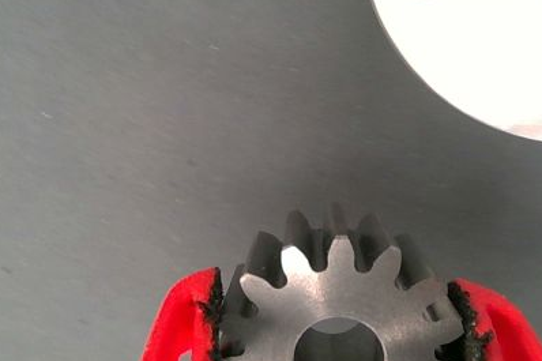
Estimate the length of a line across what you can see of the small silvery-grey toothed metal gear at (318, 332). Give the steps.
True span ≈ 3.6 cm
Endpoints: (222, 323), (446, 344)
Span in the image = √((446 - 222)² + (344 - 323)²) = 225 px
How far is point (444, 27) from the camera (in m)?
0.159
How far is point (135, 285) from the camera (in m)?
0.187
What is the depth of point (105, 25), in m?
0.169
